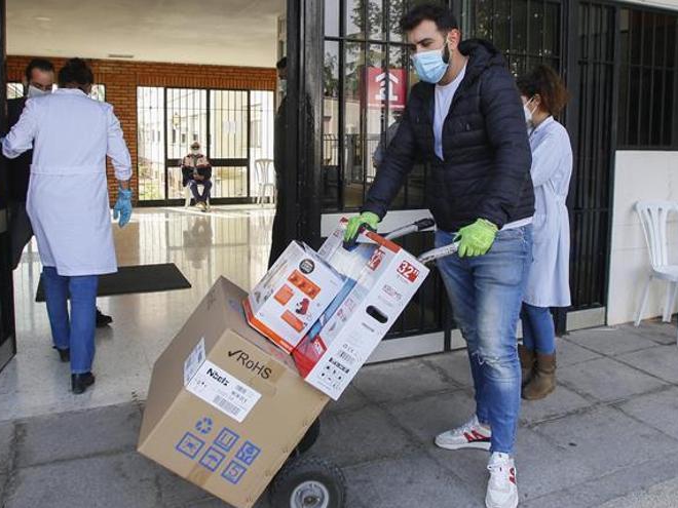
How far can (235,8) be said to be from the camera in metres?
7.87

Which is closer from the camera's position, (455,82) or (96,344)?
(455,82)

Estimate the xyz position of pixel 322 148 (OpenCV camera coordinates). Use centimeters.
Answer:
(-9, -53, 362)

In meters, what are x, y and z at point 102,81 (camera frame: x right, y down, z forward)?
(-4.02, -2.93, 12.25)

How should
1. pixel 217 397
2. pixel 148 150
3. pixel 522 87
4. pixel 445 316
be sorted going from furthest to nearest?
pixel 148 150
pixel 445 316
pixel 522 87
pixel 217 397

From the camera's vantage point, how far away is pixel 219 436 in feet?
6.76

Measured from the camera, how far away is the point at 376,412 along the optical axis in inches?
130

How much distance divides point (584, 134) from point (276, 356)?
3212 mm

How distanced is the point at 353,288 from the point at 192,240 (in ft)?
22.3

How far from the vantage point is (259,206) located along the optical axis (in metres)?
13.0

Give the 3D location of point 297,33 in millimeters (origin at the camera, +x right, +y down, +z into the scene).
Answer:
(-201, -1068, 3480)

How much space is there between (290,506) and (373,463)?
0.62 meters

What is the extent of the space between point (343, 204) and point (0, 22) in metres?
2.01

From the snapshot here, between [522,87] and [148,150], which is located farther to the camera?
[148,150]

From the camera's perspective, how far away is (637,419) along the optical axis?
329 centimetres

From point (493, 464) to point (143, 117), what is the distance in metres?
11.4

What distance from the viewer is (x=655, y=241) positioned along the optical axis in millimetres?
4705

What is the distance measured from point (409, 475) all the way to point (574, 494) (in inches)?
23.7

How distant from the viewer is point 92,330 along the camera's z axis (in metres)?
3.49

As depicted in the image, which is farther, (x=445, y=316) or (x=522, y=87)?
(x=445, y=316)

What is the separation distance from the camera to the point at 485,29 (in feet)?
13.4

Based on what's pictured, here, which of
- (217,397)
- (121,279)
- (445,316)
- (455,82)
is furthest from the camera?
(121,279)

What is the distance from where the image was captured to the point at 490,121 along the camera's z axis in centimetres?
235
